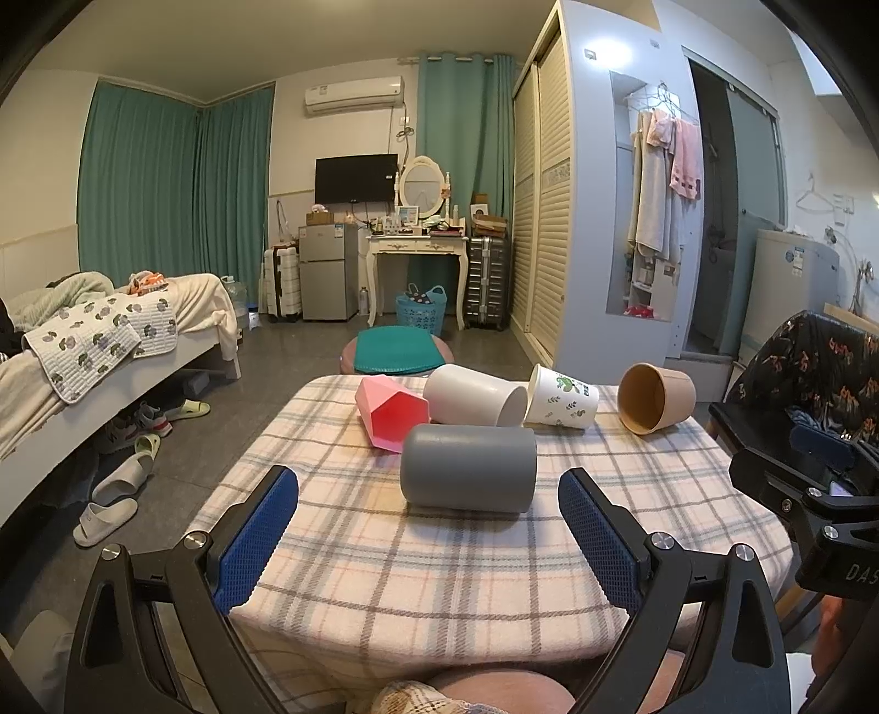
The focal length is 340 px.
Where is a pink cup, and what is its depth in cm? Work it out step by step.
Pixel: (389, 412)
Endpoints: (369, 439), (402, 385)
Size in pixels = sqrt((402 - 369)^2 + (439 - 385)^2) = 63 px
Actual size ≈ 6.1 cm
Depth = focal length * actual size / size in pixels = 340 * 6.1 / 63 = 32.9 cm
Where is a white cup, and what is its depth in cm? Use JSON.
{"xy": [474, 396], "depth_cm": 33.5}
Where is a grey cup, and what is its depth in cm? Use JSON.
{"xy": [468, 475], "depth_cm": 23.8}
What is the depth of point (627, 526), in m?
0.072
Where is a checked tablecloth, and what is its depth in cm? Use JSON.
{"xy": [440, 555], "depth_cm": 22.4}
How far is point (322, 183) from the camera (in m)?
2.505
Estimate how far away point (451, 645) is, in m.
0.156
